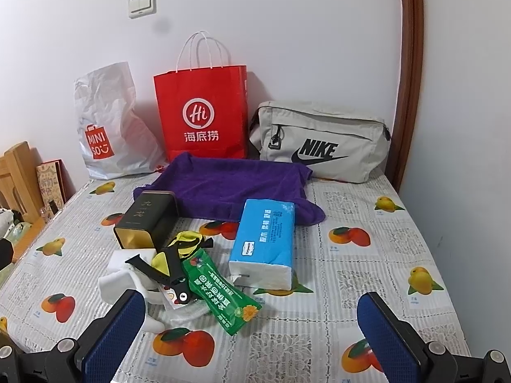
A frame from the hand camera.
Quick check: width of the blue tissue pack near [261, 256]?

8.5 cm

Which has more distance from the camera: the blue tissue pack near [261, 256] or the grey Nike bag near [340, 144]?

the grey Nike bag

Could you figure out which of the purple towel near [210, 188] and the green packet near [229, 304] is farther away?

the purple towel

